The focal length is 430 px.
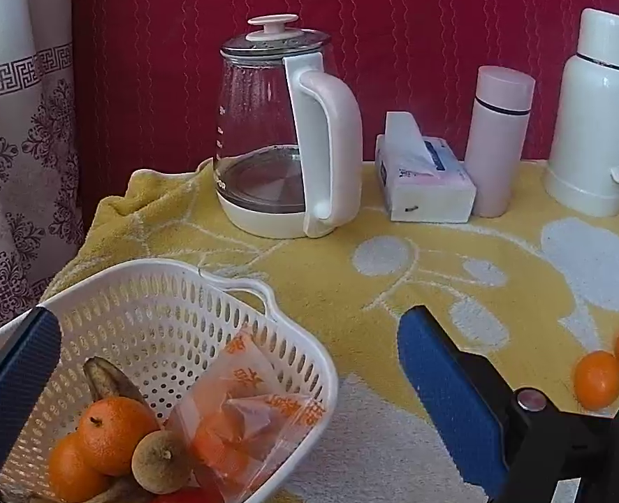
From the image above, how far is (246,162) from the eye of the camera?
40.6cm

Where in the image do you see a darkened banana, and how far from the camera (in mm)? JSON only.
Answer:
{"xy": [108, 378], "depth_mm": 220}

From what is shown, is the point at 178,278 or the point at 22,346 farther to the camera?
the point at 178,278

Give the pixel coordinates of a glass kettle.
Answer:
(279, 147)

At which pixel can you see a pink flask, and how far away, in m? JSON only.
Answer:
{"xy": [499, 140], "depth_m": 0.417}

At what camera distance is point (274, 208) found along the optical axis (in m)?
0.414

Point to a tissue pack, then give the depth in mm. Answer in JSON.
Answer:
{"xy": [423, 182], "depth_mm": 435}

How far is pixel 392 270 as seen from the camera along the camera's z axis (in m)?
0.382

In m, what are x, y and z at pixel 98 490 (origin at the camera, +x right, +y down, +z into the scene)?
(-0.098, 0.126, 0.174)

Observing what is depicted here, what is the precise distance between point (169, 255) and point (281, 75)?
20.1 centimetres

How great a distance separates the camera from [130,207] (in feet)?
1.412

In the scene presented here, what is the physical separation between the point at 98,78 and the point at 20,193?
12.85 inches

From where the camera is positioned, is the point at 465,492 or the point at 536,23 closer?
the point at 465,492

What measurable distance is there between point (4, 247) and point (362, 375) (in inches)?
20.39

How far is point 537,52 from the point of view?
754 mm

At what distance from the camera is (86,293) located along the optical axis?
0.782 feet

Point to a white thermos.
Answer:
[594, 112]

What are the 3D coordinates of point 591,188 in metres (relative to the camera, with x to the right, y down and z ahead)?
(0.366, -0.062, 0.459)

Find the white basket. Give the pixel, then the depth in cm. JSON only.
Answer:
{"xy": [286, 336], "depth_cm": 22.4}

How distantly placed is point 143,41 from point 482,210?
705mm

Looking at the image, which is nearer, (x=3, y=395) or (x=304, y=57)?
(x=3, y=395)

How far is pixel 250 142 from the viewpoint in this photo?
1.297 ft

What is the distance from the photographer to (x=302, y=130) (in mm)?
368
